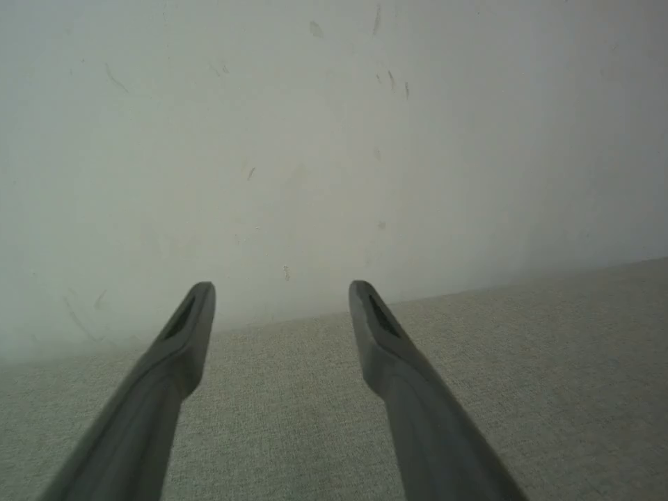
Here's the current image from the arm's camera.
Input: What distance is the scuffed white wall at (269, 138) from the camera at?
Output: 357 millimeters.
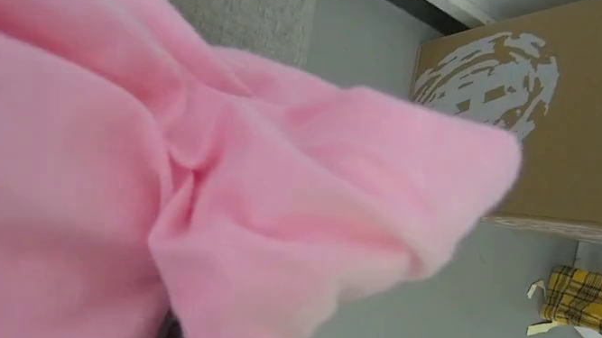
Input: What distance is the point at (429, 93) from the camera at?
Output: 682 millimeters.
